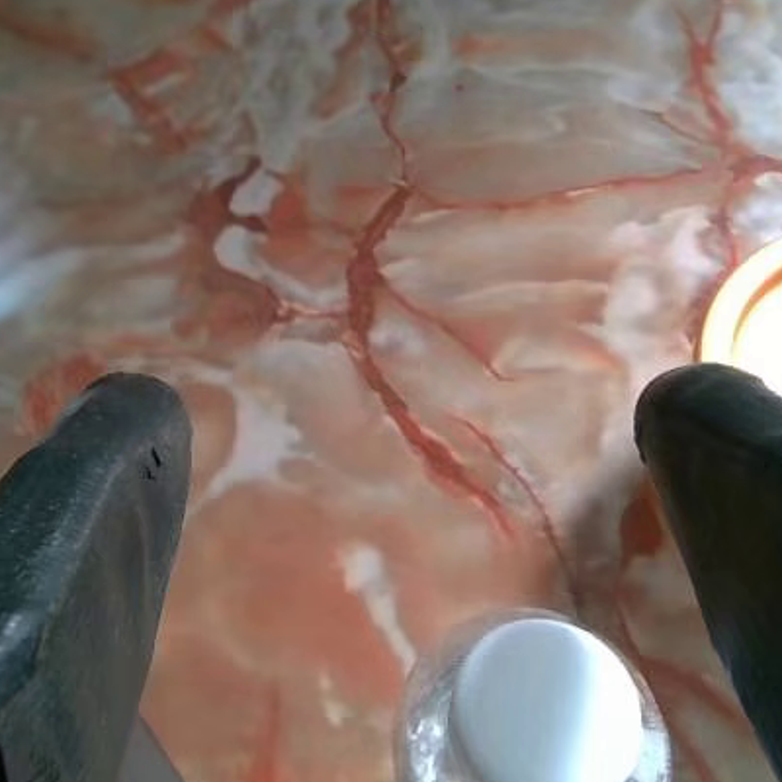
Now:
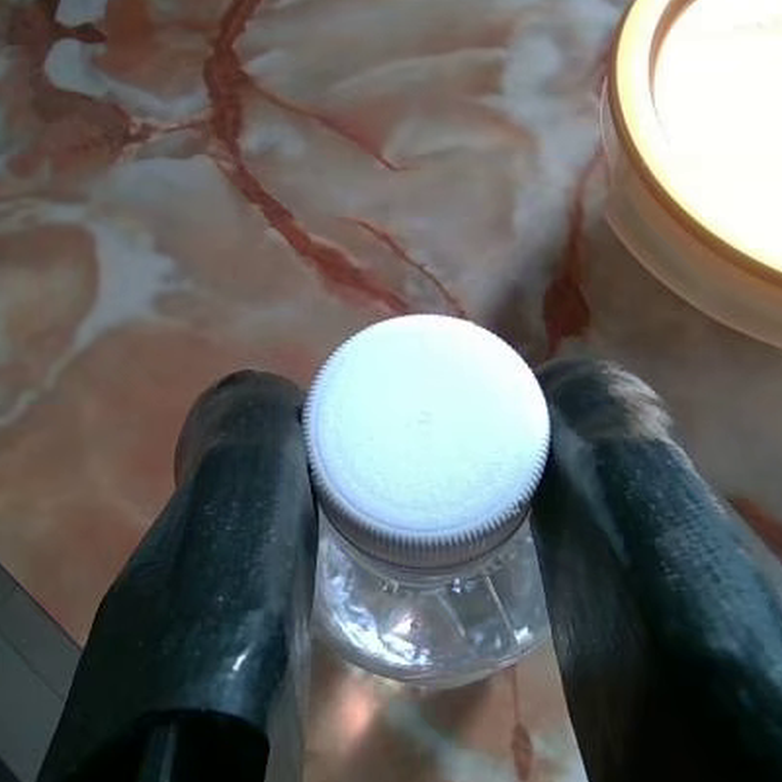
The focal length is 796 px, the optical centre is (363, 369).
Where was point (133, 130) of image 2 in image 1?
[281, 311]
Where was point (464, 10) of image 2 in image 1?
[576, 245]
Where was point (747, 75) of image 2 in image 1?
out of view
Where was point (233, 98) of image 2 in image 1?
[368, 296]
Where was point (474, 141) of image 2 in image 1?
[573, 363]
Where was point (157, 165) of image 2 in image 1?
[297, 345]
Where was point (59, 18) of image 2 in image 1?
[232, 207]
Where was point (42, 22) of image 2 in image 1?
[217, 208]
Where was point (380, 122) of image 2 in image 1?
[492, 334]
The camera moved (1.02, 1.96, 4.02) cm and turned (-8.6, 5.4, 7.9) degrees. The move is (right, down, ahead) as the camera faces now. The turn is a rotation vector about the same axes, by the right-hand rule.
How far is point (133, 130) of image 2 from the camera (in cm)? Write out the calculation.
Match in image 1: (281, 311)
Lens distortion: small
With the camera's turn undone = (281, 311) rotated by (8.6, -5.4, -7.9) degrees = (186, 205)
Disparity in y = 205 - 130 = 75 px
Pixels from centre = 205 - 369 = -164 px
Depth = (focal length * move down - pixels from centre * move ahead) / disparity = (796 * 1.96 - (-164) * 4.02) / 75 = (1560.16 - (-659.28)) / 75 = 2219.44 / 75 = 29.6 cm
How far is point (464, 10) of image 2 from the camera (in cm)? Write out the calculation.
Match in image 1: (576, 245)
Lens distortion: small
With the camera's turn undone = (576, 245) rotated by (8.6, -5.4, -7.9) degrees = (476, 99)
Disparity in y = 99 - 10 = 89 px
Pixels from centre = 99 - 369 = -270 px
Depth = (focal length * move down - pixels from centre * move ahead) / disparity = (796 * 1.96 - (-270) * 4.02) / 89 = (1560.16 - (-1085.4)) / 89 = 2645.56 / 89 = 29.7 cm
